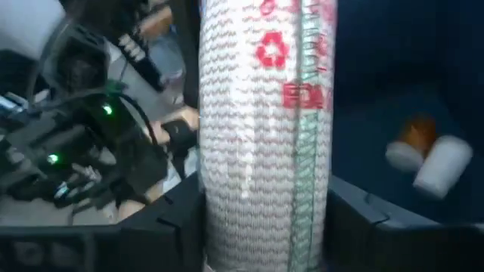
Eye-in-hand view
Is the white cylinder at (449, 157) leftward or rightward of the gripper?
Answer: right
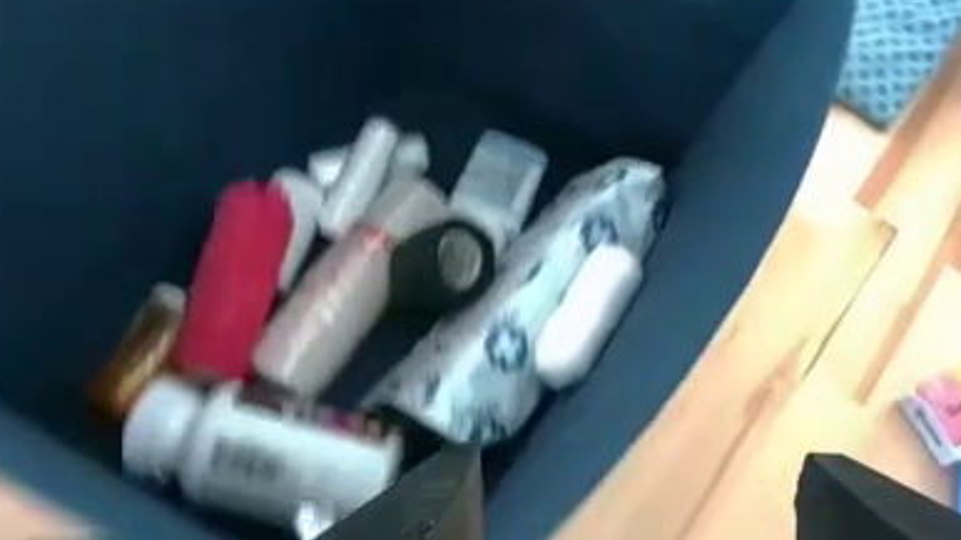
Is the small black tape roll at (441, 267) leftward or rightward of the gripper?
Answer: left
